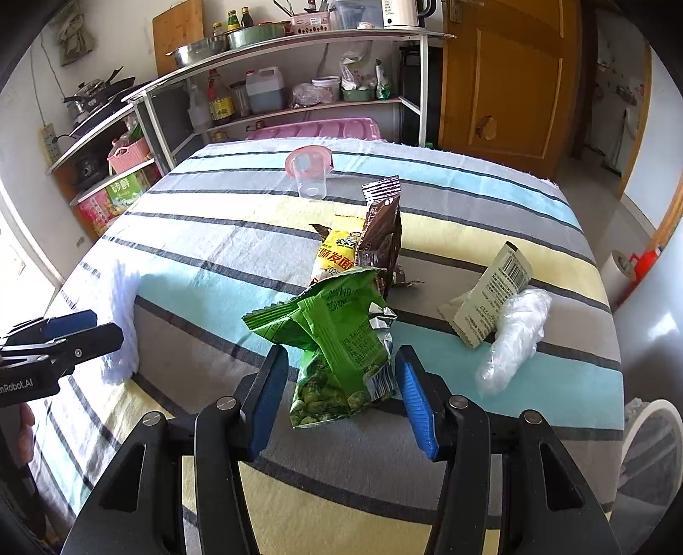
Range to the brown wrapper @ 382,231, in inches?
About 5.4 in
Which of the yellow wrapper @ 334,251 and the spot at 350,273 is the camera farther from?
The yellow wrapper @ 334,251
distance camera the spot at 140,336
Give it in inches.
About 6.0 in
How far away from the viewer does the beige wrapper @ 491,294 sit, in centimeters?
About 13.5 cm
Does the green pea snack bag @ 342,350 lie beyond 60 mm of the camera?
Yes
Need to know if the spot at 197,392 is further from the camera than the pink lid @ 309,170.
No
